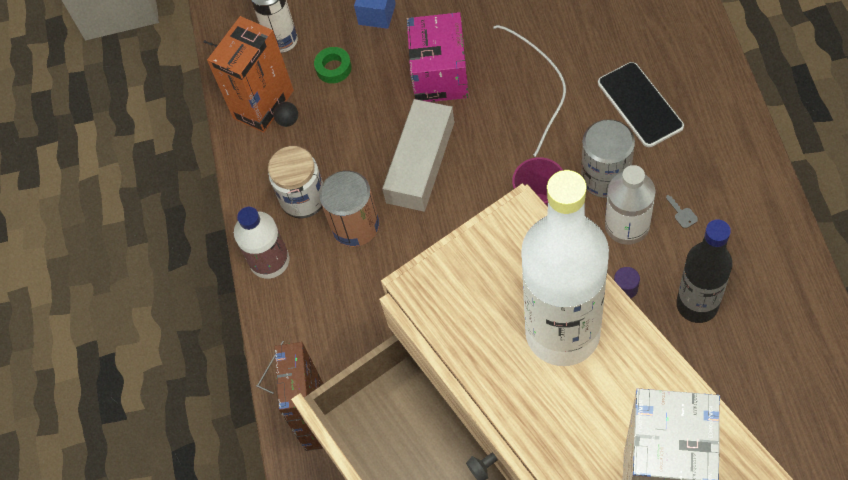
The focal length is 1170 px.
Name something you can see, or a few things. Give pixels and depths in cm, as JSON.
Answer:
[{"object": "ball", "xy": [285, 114], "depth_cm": 184.3}]

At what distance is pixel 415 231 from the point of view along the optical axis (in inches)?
69.64

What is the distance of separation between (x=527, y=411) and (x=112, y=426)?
1696mm

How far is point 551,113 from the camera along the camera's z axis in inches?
72.41

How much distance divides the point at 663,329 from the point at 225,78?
746mm

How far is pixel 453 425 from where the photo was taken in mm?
1341

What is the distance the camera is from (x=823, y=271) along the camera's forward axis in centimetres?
167.7

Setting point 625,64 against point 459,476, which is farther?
point 625,64

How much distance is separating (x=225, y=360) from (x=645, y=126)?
1264 millimetres

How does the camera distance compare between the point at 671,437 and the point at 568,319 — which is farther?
the point at 568,319

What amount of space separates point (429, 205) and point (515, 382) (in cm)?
64.9

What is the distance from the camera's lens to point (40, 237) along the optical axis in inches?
113.06

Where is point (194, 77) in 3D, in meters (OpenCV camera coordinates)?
(-0.595, -0.421, 3.043)

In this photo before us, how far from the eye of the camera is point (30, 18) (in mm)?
3184

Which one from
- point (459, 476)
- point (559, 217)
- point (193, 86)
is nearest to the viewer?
point (559, 217)

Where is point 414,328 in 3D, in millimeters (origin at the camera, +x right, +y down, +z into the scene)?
(-10, 92, 1221)

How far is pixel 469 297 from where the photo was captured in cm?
122.0

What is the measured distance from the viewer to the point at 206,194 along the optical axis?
288.1cm
